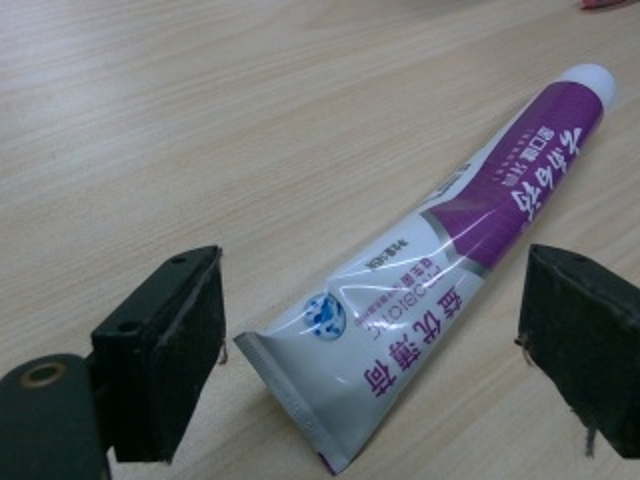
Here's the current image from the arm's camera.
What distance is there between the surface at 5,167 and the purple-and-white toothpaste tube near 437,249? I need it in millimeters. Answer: About 159 millimeters apart.
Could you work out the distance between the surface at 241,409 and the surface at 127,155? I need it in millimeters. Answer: approx 109 millimeters
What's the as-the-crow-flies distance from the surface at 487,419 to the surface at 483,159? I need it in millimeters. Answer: Roughly 94 millimeters in a straight line.
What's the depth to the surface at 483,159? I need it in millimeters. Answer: I'd estimate 165 millimeters.
